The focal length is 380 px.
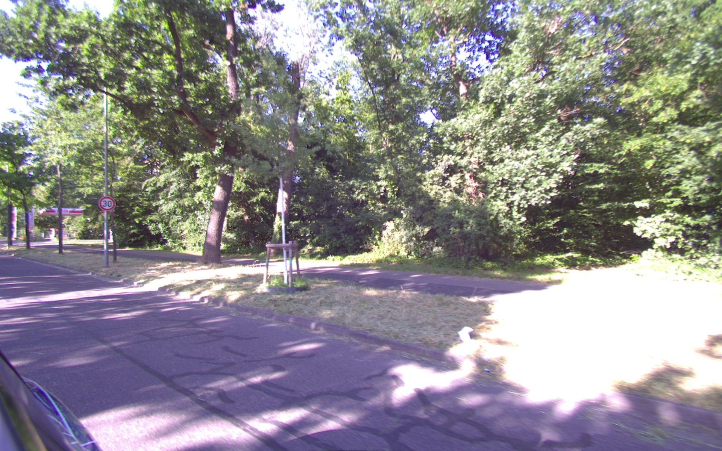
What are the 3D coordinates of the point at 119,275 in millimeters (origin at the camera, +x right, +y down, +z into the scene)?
(-8347, 1757, 13251)

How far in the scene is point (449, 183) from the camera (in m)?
15.7

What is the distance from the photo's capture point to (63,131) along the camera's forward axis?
81.5 feet

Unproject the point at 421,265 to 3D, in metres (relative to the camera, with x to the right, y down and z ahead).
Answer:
(2.47, 1.50, 13.99)

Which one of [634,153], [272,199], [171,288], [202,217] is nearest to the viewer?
[171,288]

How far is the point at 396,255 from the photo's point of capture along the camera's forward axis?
1631cm

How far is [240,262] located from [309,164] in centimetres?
899

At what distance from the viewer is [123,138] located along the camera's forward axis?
22458mm

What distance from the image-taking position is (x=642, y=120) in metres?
12.4

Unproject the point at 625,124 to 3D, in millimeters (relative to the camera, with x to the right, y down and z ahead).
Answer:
(10004, -3577, 13904)

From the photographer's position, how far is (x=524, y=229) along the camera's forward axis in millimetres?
15096

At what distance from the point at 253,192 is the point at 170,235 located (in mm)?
17003

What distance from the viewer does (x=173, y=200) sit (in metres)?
24.7

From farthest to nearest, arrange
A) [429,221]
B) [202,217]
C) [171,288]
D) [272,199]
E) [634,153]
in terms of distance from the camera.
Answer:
1. [202,217]
2. [272,199]
3. [429,221]
4. [634,153]
5. [171,288]

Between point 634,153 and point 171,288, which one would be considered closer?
point 171,288

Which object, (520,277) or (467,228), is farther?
(467,228)

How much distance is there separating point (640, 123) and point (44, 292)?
61.7 ft

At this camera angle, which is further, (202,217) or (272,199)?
(202,217)

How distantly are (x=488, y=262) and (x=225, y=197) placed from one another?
10.4 metres

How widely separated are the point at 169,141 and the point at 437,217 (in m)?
17.1

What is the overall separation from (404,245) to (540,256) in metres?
5.57

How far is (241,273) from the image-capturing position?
11724 millimetres

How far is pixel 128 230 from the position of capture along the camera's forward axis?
32600 millimetres
